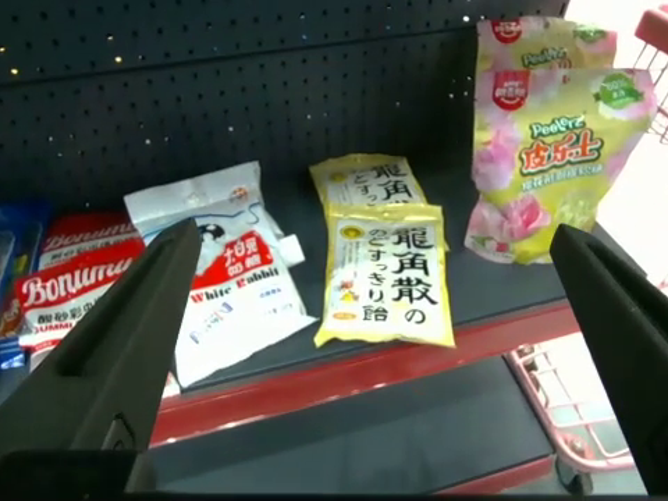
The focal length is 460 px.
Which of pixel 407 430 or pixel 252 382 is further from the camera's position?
pixel 407 430

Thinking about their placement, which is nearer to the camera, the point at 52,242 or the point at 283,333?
the point at 283,333

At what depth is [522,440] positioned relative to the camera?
2.518ft

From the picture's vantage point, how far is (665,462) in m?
0.082

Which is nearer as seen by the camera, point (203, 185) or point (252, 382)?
point (252, 382)

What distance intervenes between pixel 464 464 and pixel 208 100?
0.675 m

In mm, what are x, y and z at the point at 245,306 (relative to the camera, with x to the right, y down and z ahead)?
(-85, 55, 441)

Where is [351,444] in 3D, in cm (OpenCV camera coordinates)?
(3.0, 32.8, 76.4)

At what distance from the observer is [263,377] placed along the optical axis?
0.423 m

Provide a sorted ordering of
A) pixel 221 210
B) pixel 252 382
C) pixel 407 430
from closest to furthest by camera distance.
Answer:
pixel 252 382
pixel 221 210
pixel 407 430

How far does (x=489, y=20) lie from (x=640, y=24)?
6.30 inches

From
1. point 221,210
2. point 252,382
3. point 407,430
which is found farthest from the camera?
point 407,430

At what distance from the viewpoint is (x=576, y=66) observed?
0.533 meters

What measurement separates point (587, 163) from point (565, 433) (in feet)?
1.725

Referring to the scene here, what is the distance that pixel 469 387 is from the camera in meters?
0.826

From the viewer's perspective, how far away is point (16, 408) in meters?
0.072

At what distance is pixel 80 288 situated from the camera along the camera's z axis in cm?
43.8

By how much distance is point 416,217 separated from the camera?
1.764ft

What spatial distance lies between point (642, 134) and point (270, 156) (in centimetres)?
41.6

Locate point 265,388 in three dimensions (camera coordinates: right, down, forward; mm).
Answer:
(-64, 128, 422)

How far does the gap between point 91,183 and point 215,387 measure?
0.310 metres

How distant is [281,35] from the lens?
0.500 m

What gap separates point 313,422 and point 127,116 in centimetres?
56.0
